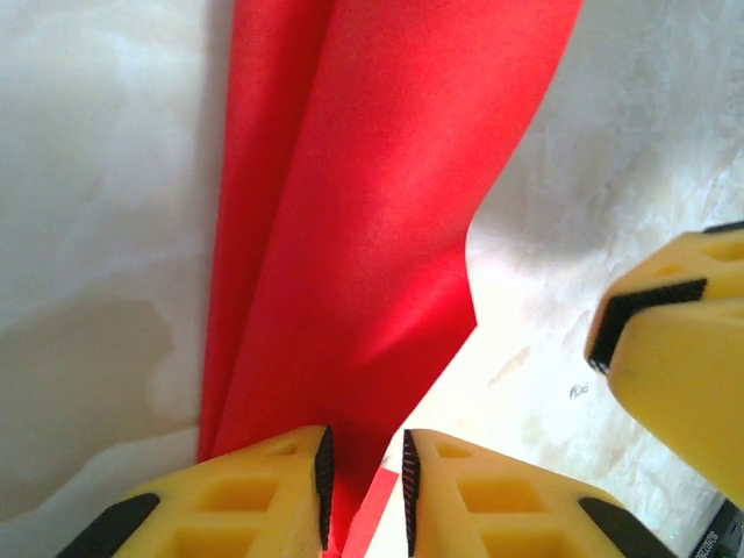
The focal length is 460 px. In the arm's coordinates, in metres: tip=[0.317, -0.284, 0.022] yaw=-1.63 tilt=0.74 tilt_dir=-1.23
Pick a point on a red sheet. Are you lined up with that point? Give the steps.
Red sheet: at (378, 113)
Spot straight below the gripper: (358, 443)
Gap right in the picture ≈ 0.003 m
Gap up in the picture ≈ 0.066 m
Picture right, in the arm's axes = (cos(yaw), sin(yaw)) = (cos(-1.63), sin(-1.63)) = (-0.059, -0.998)
Picture up, in the arm's axes = (-sin(yaw), cos(yaw)) = (0.998, -0.059)
Move = gap right × picture right + gap up × picture up = 0.003 × (-0.059, -0.998) + 0.066 × (0.998, -0.059) = (0.066, -0.007) m
Target = tip + move = (0.317, -0.284) + (0.066, -0.007) = (0.383, -0.291) m
Distance to move = √(0.066² + (-0.007)²) = 0.066 m
Lined up (within 0.02 m)? 0.066 ≥ 0.02, so no
